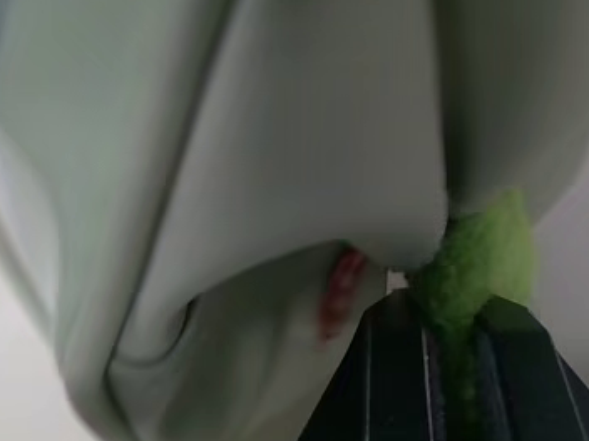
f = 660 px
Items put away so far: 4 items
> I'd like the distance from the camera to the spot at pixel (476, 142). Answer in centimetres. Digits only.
7.8
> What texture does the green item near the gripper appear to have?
Fuzzy, like plush
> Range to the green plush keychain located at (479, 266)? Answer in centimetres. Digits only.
8.1
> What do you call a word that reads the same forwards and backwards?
A word that reads the same in both directions is called a palindrome.
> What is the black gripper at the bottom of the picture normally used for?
It is used for grasping and holding objects.
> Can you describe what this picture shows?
A blurry close-up shows a black gripper by a fuzzy green item, with pale, smooth, folded material filling much of the view and a small red item partly visible beneath it.
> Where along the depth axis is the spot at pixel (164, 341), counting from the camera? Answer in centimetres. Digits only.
7.6
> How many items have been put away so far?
So far, 4 items have been put away.
